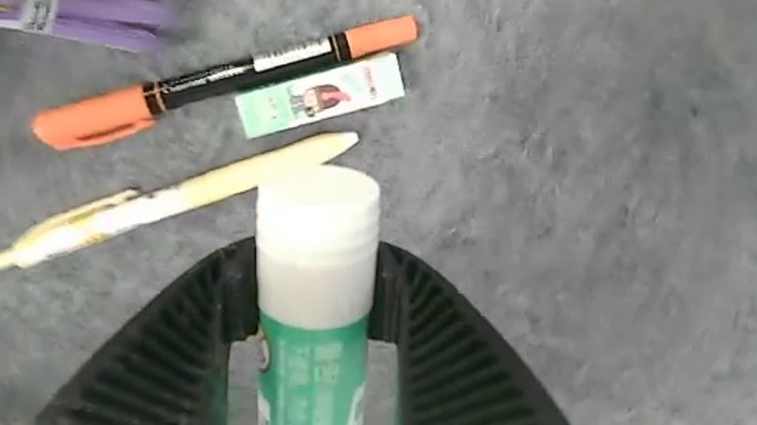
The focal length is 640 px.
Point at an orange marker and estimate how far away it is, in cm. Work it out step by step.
Location: (222, 79)
Endpoints: (36, 136), (418, 35)
Span in pixels = √((418 - 36)² + (136 - 35)²) = 395 px
Physical span ≈ 14.0 cm
Distance = focal length × physical span / span in pixels = 640 × 14.0 / 395 = 22.7 cm
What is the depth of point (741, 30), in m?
0.253
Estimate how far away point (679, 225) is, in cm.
27.1
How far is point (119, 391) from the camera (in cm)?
8.6
